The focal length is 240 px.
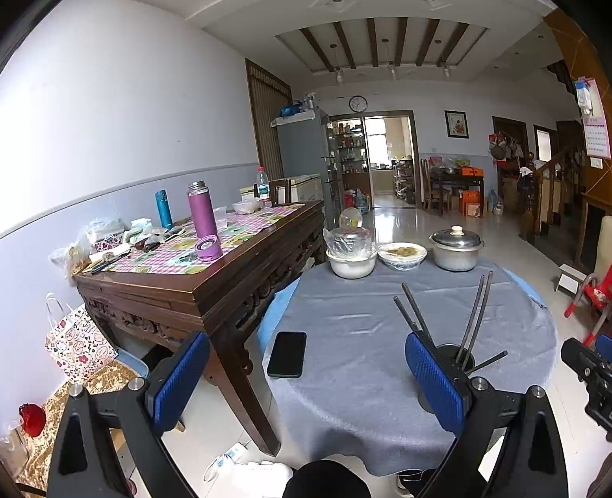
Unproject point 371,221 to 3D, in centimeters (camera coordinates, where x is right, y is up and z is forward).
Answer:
(107.5, 45.6, 389.5)

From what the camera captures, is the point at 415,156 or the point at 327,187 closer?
the point at 327,187

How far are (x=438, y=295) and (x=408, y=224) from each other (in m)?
3.119

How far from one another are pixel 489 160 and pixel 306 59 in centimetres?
397.4

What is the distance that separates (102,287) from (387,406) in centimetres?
87.9

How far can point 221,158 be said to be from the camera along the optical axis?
2.026 meters

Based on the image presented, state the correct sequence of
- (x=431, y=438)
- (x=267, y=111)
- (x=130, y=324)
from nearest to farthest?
(x=431, y=438) < (x=130, y=324) < (x=267, y=111)

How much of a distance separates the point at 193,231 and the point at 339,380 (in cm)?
84.2

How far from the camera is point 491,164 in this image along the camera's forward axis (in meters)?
3.689

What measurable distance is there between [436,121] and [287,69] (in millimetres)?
2983

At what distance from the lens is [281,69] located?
3.061 meters

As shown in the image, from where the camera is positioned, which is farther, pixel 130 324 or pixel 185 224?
pixel 185 224

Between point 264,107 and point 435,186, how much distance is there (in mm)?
3340

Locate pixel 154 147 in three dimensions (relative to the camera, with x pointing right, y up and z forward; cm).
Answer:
(-100.5, 69.9, 129.0)

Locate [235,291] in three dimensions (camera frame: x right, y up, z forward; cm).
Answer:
(-16.7, -10.0, 55.2)

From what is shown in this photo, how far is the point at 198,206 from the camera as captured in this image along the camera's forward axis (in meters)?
0.612

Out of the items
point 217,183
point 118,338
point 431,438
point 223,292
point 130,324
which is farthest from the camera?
point 217,183

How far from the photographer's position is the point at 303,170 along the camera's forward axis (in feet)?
10.482

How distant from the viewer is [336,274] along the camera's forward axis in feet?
2.744

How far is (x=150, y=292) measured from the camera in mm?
473

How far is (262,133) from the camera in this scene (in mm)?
2798

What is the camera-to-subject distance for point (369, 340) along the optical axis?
1.673 feet

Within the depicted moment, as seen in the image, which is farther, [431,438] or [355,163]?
[355,163]
